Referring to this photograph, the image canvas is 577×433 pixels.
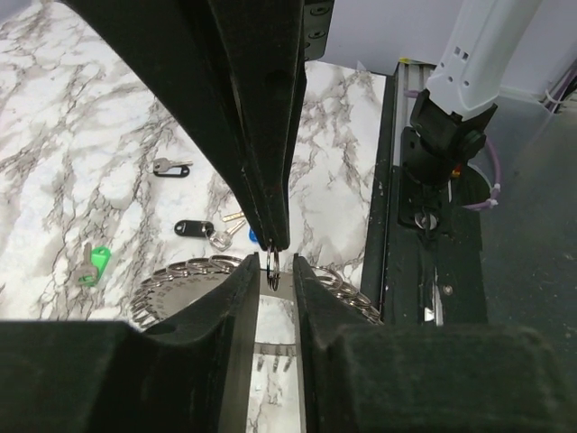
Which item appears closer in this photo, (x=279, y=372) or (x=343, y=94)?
(x=279, y=372)

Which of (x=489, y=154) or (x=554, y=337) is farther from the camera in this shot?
(x=489, y=154)

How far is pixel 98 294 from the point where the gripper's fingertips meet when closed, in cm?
31.0

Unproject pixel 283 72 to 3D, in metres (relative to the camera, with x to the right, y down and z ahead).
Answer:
(-0.002, -0.039, 0.093)

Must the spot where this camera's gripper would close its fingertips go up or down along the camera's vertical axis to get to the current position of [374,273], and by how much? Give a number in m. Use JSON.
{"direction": "down", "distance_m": 0.046}

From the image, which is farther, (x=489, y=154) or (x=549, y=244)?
(x=489, y=154)

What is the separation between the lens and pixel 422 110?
1.406ft

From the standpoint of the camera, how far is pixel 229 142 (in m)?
0.112

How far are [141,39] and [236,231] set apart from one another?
14.43 inches

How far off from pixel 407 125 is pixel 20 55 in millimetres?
666

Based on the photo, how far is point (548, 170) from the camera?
0.566 meters

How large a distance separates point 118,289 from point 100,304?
0.023 m

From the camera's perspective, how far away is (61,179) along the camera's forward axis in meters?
0.458

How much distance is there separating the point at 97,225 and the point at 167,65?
0.397m

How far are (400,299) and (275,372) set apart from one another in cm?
16.8

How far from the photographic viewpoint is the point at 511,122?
0.630 meters

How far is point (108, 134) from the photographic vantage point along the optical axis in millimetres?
511

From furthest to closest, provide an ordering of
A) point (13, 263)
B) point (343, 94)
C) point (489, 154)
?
point (343, 94) → point (489, 154) → point (13, 263)

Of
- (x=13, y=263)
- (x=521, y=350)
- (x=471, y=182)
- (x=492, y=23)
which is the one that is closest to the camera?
(x=521, y=350)

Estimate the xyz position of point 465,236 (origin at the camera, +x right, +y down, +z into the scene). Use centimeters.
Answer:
(23.5, 2.1, 47.2)

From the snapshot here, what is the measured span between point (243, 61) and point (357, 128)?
516mm

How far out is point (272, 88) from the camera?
97 mm

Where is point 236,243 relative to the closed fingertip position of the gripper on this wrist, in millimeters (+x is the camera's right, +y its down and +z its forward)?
(-60, 8, 282)

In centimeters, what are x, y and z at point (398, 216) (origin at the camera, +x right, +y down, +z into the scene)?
(14.6, -0.6, 48.1)

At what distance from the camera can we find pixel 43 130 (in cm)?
50.3

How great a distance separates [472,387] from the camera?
3.0cm

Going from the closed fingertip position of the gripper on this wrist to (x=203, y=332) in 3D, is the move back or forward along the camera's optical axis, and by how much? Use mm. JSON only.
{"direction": "back", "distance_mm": 78}
